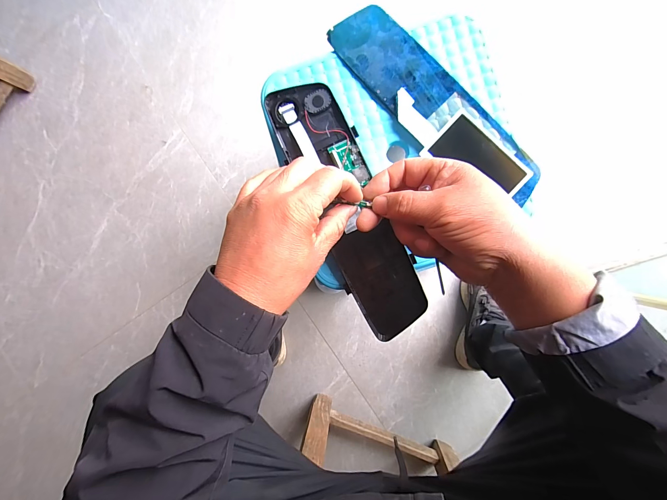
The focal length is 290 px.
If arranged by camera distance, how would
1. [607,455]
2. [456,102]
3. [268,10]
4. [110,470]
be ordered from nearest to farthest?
[110,470], [607,455], [456,102], [268,10]

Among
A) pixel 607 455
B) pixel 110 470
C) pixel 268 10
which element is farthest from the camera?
pixel 268 10

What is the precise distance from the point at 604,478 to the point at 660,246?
31.29 inches

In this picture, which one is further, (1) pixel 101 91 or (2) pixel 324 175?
(1) pixel 101 91

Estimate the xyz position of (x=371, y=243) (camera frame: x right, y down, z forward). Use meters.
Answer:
(0.043, -0.007, 0.329)

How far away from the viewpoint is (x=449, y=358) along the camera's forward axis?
2.604 ft

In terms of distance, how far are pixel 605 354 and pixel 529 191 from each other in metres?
0.18

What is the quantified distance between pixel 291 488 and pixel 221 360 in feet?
0.84

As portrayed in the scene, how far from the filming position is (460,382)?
79.1 cm

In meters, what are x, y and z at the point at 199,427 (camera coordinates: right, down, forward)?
(-0.093, 0.123, 0.204)

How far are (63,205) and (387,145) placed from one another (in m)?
0.95

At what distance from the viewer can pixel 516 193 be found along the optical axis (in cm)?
31.8

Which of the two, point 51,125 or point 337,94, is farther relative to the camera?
point 51,125

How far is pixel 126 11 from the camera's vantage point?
784mm

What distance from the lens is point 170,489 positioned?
0.21m

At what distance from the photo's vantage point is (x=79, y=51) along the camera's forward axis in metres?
0.80

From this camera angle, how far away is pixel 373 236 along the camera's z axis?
32.7cm

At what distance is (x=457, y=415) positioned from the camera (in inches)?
31.24

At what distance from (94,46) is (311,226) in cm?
101.1

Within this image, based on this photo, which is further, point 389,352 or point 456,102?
point 389,352

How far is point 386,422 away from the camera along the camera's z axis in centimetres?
80.2

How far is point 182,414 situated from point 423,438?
31.43 inches

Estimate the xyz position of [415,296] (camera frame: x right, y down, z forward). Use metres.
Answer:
(0.092, 0.052, 0.328)
